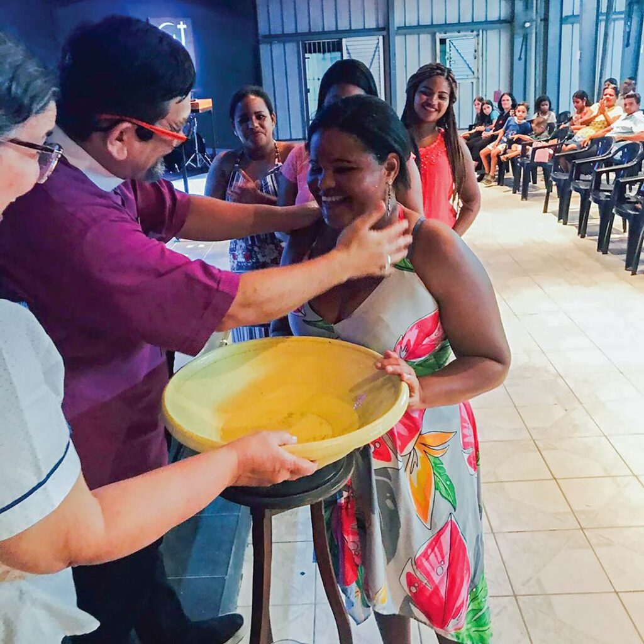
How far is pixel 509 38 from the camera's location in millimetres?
11664

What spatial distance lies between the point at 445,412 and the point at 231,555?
3.64ft

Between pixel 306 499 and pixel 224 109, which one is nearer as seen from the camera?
pixel 306 499

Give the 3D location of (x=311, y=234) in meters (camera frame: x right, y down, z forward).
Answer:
(-0.03, -0.22, 1.52)

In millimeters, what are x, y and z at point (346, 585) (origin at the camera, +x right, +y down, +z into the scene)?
(56, 613, 1429)

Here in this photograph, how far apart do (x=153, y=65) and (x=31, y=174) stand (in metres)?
0.44

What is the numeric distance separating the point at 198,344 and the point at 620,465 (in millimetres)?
2163

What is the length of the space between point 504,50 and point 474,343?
12.2 meters

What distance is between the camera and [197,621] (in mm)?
1736

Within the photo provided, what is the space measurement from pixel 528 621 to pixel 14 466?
5.60 ft

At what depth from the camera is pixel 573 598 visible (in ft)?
6.25

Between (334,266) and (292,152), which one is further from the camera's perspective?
(292,152)

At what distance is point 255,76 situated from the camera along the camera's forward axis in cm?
1166

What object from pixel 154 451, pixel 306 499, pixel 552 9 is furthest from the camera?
pixel 552 9

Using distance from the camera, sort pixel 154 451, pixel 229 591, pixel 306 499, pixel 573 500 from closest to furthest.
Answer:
pixel 306 499 < pixel 154 451 < pixel 229 591 < pixel 573 500

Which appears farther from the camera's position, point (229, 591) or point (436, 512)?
point (229, 591)

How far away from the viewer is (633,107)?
23.4ft

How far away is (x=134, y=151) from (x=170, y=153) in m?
0.15

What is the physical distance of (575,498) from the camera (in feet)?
7.75

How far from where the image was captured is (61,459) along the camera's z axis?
65cm

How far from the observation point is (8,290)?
1086 mm

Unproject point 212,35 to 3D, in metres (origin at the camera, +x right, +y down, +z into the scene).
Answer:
(-2.04, -5.33, 11.41)

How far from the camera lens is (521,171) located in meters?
8.76
